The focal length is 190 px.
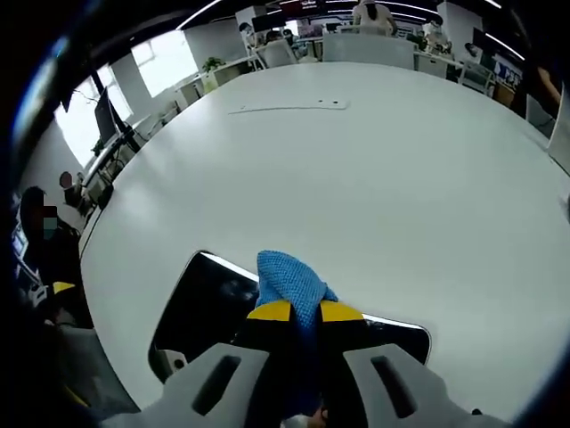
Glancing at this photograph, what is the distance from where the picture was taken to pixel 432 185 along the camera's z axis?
171 mm

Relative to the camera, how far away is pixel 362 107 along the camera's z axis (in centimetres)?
30.5

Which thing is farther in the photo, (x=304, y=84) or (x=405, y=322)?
(x=304, y=84)

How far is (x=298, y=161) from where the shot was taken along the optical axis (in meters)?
0.234

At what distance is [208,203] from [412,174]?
10.11 inches

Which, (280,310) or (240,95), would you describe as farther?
(240,95)

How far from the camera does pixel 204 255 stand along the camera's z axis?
0.572 feet

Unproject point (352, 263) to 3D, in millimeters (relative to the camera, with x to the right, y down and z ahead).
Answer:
(48, 38, 146)

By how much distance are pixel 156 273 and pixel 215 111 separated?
0.497 m

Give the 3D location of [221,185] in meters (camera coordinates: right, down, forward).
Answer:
(-0.100, -0.044, 0.242)

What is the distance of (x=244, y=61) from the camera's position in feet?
9.448

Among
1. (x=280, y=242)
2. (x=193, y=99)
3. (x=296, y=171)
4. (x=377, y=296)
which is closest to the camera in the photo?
(x=377, y=296)

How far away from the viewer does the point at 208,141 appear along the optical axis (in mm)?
341

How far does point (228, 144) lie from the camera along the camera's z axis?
1.014 ft

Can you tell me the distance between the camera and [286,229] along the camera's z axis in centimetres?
17.8

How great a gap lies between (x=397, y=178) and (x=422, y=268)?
106 millimetres

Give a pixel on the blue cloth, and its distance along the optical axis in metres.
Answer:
(289, 278), 0.105 metres

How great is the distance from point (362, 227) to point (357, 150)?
120mm
